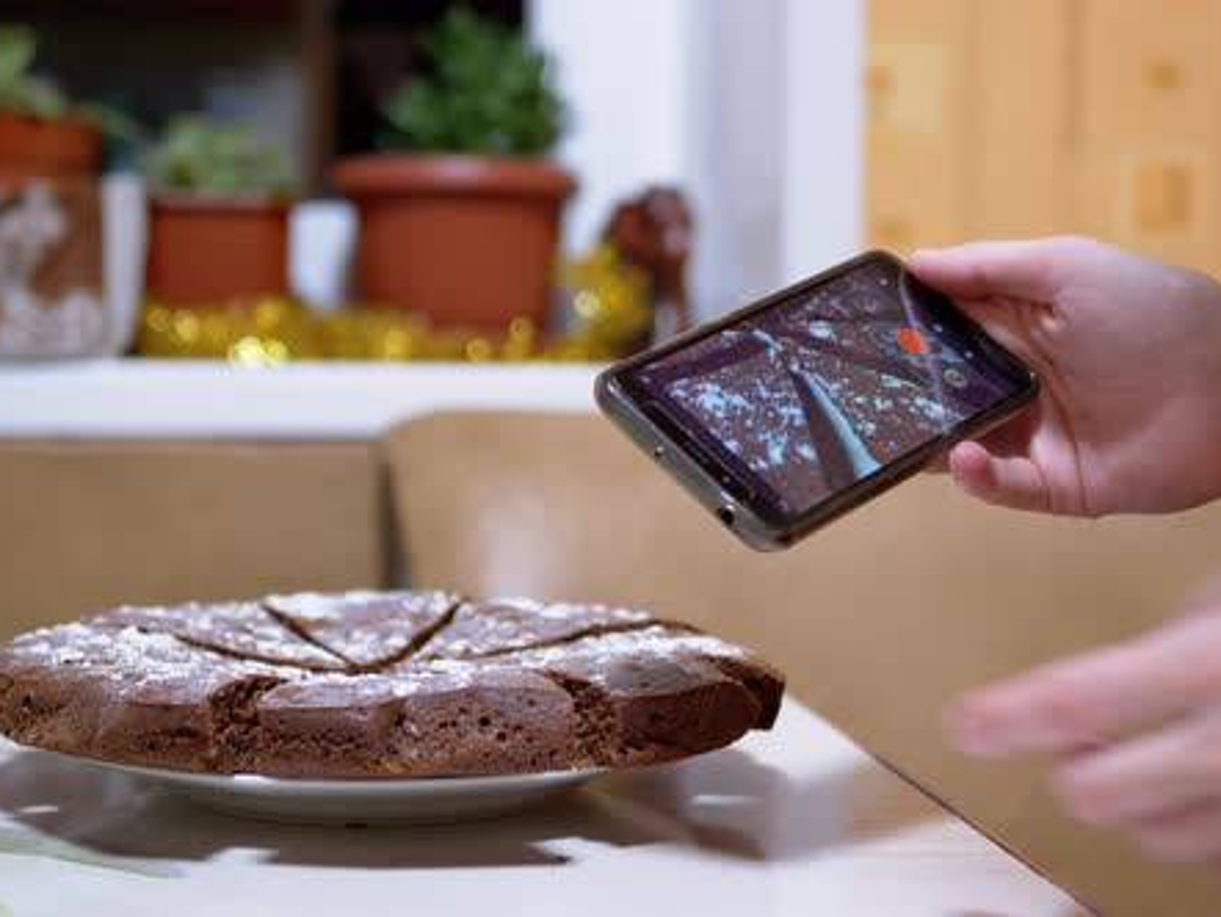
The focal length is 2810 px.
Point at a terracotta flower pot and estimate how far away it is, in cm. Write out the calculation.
Location: (457, 233)
Edges: (335, 186), (553, 255)
Size in pixels = sqrt((553 - 335)^2 + (255 - 186)^2) = 229 px
Real size: about 15.5 cm
Distance from the camera = focal length * real size / size in pixels = 2810 * 15.5 / 229 = 190.2 cm
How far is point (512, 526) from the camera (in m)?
1.46
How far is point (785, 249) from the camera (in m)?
1.74
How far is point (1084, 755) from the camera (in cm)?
73.5
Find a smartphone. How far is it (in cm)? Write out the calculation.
Location: (816, 396)
Edges: (628, 435), (1015, 357)
Size in pixels = sqrt((1015 - 628)^2 + (435 - 357)^2) = 395 px
Real size: about 13.6 cm
Distance from the camera = focal length * real size / size in pixels = 2810 * 13.6 / 395 = 96.7 cm
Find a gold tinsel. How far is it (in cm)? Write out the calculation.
Location: (407, 332)
Edges: (136, 343), (650, 310)
Size in pixels = sqrt((650 - 136)^2 + (343 - 310)^2) = 515 px
Real size: about 33.3 cm
Distance from the camera = focal length * real size / size in pixels = 2810 * 33.3 / 515 = 181.7 cm
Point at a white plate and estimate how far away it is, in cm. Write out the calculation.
Location: (363, 796)
Edges: (98, 763), (595, 774)
Size in pixels = sqrt((595 - 98)^2 + (774 - 763)^2) = 497 px
Real size: about 16.0 cm
Distance from the camera = focal length * real size / size in pixels = 2810 * 16.0 / 497 = 90.5 cm
